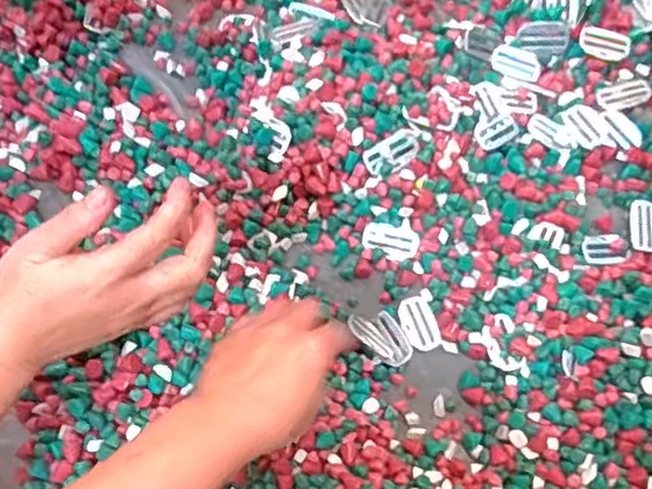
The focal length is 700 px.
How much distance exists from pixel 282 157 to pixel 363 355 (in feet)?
0.599

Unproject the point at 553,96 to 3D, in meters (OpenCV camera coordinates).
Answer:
(0.207, -0.131, 0.660)

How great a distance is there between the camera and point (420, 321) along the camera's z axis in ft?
1.912

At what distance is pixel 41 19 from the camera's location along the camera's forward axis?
2.203 feet

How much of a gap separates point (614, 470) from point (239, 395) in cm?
30.7

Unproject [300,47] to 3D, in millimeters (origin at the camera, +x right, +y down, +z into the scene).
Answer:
(-23, -173, 652)

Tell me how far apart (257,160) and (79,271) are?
0.817 feet

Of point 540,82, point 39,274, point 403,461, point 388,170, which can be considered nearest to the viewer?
point 39,274

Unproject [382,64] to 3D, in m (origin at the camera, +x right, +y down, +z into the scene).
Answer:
(0.049, -0.152, 0.629)

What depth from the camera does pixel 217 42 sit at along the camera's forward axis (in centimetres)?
68.2

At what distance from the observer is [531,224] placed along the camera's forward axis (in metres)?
0.591

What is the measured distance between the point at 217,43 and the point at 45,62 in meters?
0.156

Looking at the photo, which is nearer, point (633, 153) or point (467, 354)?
point (467, 354)

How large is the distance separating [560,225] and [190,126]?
1.084 ft

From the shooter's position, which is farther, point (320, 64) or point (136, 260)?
point (320, 64)

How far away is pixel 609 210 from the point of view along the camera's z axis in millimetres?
625

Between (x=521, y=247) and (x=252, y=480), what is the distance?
0.948ft

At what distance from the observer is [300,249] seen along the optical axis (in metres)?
0.603

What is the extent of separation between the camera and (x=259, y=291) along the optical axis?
0.572 metres

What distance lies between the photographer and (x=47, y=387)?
534 millimetres

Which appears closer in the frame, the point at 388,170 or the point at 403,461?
the point at 403,461

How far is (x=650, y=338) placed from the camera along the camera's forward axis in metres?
0.564

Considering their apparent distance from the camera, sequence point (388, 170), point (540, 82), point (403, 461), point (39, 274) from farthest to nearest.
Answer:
point (540, 82)
point (388, 170)
point (403, 461)
point (39, 274)
